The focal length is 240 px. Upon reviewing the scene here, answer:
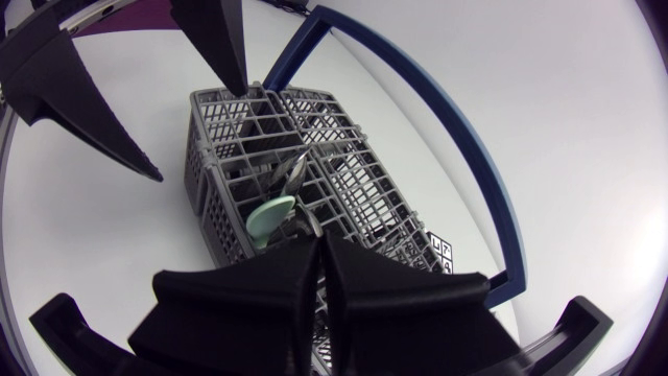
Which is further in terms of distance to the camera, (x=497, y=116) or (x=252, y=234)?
(x=497, y=116)

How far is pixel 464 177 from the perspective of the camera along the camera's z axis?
579 mm

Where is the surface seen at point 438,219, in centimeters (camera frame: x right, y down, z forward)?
(24.1, 9.3, 45.4)

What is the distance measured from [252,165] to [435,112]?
107mm

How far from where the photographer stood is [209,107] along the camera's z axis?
150 mm

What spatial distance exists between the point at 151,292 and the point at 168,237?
0.191ft

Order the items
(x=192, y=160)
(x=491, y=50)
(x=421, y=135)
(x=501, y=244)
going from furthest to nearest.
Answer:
(x=421, y=135) → (x=491, y=50) → (x=192, y=160) → (x=501, y=244)

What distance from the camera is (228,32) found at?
98 millimetres

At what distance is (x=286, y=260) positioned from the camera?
65 millimetres

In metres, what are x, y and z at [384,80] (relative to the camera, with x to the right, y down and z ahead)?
(0.190, -0.300, 0.692)

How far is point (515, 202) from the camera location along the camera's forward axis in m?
0.479

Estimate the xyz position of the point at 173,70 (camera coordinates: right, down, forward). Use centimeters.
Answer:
(-23.9, -16.7, 29.4)

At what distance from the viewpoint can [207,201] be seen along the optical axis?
155 mm

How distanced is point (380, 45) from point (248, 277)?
11.8 cm

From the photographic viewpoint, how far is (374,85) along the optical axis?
0.663 m

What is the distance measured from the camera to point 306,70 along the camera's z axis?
1.630 ft

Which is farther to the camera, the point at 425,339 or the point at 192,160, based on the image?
the point at 192,160

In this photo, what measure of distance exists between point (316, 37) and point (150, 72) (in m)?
0.293

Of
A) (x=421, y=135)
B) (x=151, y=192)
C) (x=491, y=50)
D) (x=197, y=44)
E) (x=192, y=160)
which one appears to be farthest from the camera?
(x=421, y=135)

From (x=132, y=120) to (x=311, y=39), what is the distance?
242mm

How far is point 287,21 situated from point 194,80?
48.5 centimetres

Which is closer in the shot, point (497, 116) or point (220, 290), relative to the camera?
point (220, 290)

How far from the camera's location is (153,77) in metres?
0.267
